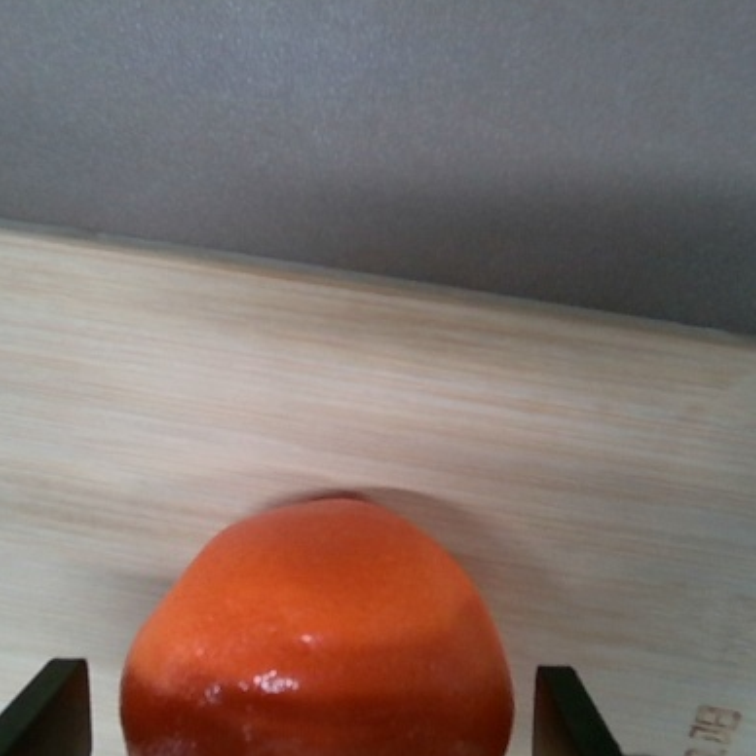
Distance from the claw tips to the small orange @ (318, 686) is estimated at 0.046 m.
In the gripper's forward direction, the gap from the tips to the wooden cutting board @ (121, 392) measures 0.008 m.
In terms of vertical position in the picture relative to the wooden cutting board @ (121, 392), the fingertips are further down.
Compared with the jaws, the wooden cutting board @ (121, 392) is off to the left.
